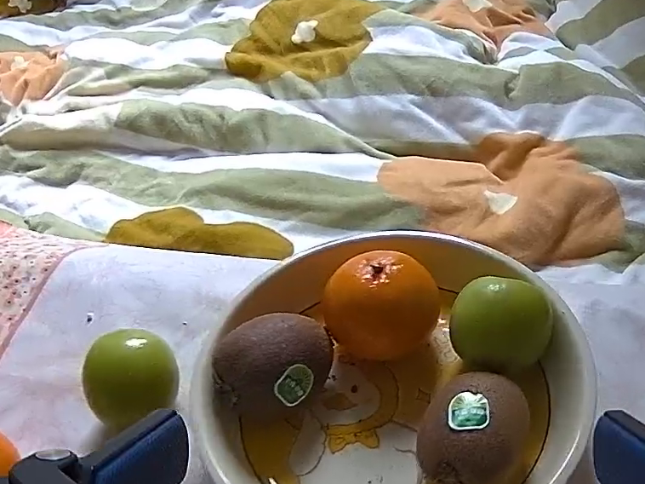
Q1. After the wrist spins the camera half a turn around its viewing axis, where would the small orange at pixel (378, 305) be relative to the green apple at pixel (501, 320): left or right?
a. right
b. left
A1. a

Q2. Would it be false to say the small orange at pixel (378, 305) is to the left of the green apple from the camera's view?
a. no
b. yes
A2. a

